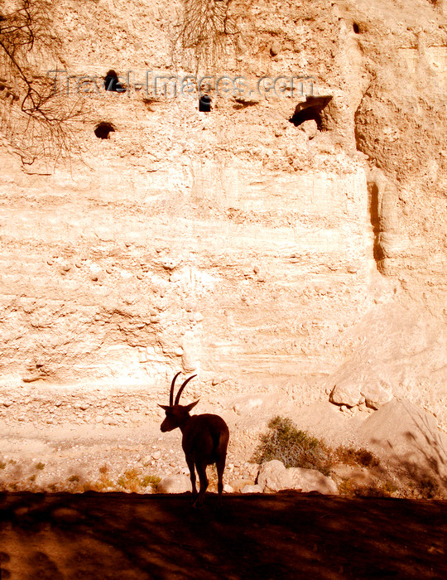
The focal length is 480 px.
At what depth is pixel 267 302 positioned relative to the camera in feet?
28.7

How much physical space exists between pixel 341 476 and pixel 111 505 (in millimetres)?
3793

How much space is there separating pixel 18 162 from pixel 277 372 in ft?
19.0

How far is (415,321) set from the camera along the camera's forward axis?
29.2 feet

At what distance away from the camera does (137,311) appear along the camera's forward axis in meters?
8.17

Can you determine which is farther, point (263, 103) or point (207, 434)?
point (263, 103)

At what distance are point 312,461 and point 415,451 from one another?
1.57 meters

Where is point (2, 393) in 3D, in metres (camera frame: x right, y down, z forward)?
(-3.52, 1.66, 7.65)

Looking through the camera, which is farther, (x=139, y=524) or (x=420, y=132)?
(x=420, y=132)

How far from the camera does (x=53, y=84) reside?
8250 mm

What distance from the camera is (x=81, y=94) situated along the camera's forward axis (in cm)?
834

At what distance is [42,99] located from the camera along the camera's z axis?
324 inches

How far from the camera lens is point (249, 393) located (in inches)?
331

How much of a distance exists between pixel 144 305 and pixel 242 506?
14.0 ft

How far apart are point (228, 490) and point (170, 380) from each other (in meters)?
2.23

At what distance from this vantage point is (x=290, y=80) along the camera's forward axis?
29.6 ft

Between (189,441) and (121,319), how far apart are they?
404 cm

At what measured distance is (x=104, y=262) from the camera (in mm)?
8211

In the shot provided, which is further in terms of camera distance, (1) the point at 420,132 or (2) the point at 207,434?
(1) the point at 420,132

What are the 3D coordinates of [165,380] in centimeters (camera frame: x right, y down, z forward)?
(-100, 155, 822)

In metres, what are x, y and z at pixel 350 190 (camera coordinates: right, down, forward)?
(2.48, -1.95, 9.37)
